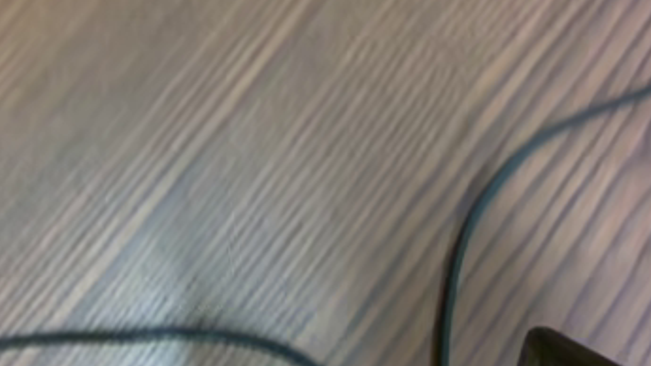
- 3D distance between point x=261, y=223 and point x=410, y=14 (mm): 112
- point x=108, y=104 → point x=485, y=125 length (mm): 161
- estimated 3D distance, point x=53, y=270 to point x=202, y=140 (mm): 83
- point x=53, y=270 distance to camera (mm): 246
